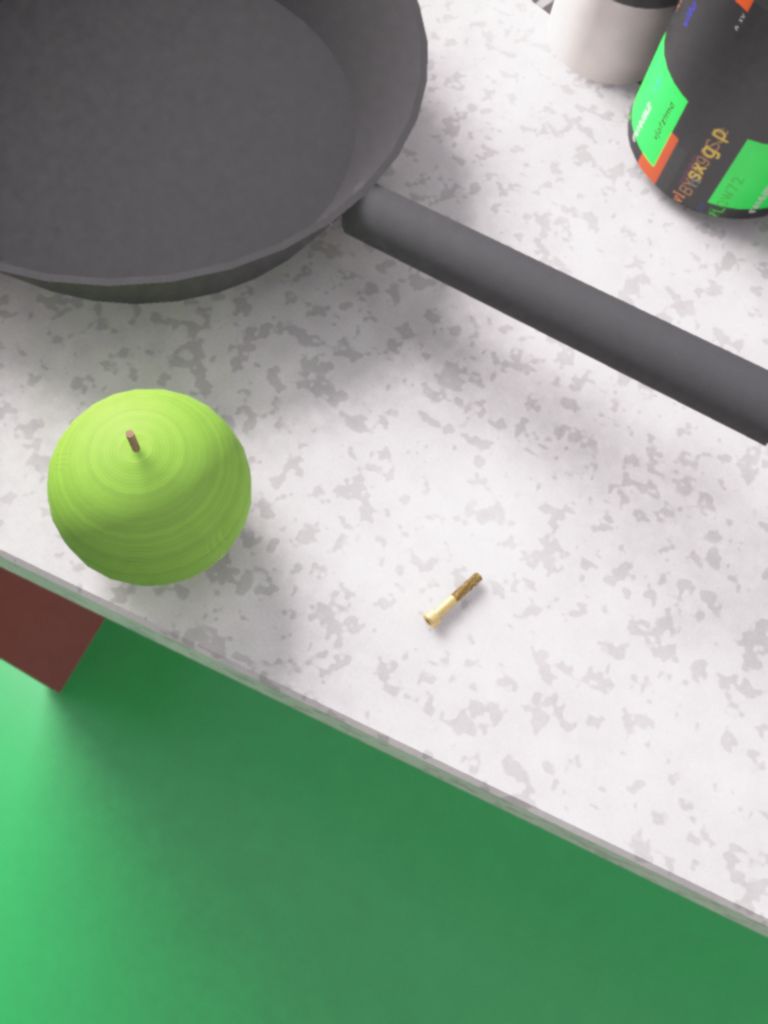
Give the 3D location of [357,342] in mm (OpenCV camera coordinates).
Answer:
(-11, -69, 342)

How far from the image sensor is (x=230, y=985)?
100.4cm

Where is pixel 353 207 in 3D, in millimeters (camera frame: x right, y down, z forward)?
(-11, -114, 314)

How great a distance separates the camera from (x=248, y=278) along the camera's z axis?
1.110 feet

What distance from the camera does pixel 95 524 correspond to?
0.25m

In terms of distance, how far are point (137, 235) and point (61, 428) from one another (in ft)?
0.29

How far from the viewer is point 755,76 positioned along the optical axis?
1.028ft

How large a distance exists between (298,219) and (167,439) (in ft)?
0.48

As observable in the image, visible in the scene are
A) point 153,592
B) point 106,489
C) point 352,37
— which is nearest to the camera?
point 106,489

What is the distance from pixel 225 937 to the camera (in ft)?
3.35

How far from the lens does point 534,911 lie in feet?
3.49

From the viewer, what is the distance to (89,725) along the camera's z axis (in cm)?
109.6

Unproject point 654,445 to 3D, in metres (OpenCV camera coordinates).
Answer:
(0.108, -0.027, 0.337)

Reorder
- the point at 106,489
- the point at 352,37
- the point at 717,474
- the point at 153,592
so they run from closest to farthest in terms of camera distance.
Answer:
1. the point at 106,489
2. the point at 153,592
3. the point at 717,474
4. the point at 352,37

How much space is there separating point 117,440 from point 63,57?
0.23 metres

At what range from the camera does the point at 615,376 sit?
347 millimetres

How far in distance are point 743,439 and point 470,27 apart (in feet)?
0.80

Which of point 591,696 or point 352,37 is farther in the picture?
point 352,37

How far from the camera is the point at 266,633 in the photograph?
29.5cm

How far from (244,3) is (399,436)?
0.23 meters

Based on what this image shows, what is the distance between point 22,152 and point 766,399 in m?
0.31

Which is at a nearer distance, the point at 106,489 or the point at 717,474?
the point at 106,489
